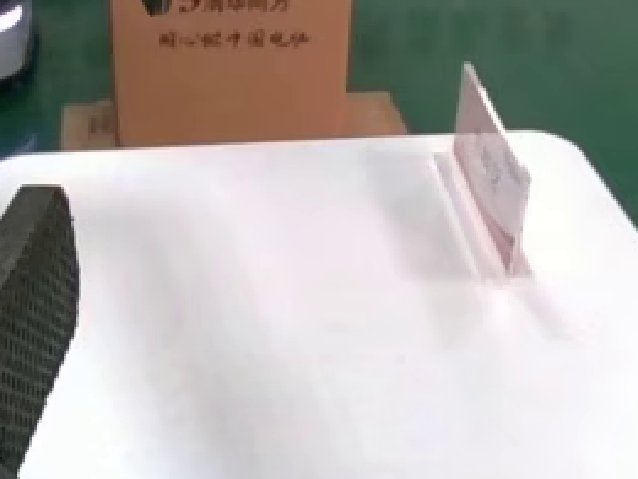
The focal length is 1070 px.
Along the camera's viewing axis, the spot at x=514, y=470 is 69 cm out.
Looking at the spot at x=386, y=232 and the spot at x=177, y=35, the camera sits closer to the spot at x=386, y=232.
When the spot at x=327, y=369 and the spot at x=536, y=101 are compared by camera distance, the farther is the spot at x=536, y=101.
Seen from the camera, the spot at x=533, y=465 lies at a depth of 69 cm.
From where the picture was taken, the spot at x=349, y=345 is about 79 cm away.
The segment joining the spot at x=386, y=232 and the spot at x=349, y=345 has a length of 14 cm.
